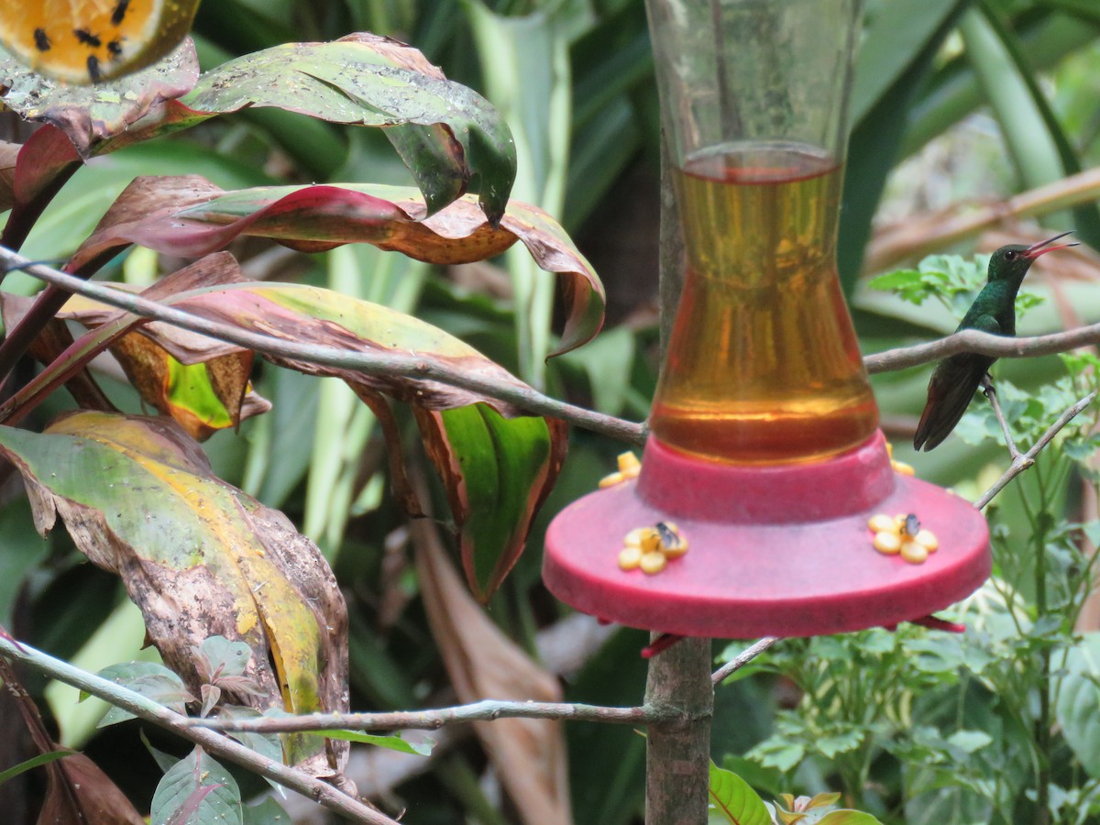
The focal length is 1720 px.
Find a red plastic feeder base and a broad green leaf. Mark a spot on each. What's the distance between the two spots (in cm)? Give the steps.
Red plastic feeder base: pixel (766, 549), depth ≈ 48.6 cm
Broad green leaf: pixel (336, 225), depth ≈ 60.7 cm
Gap in the image plane ≈ 17.2 cm
Depth gap = 60.7 - 48.6 = 12.1 cm
Straight-line distance = sqrt(gap in the image plane^2 + depth gap^2) = sqrt(17.2^2 + 12.1^2) = 21.0 cm
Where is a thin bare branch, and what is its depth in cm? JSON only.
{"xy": [434, 716], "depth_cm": 48.8}
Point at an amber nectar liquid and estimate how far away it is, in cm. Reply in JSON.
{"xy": [761, 314], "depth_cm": 50.9}
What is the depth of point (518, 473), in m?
0.68
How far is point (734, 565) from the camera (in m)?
0.48
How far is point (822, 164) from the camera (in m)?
0.52
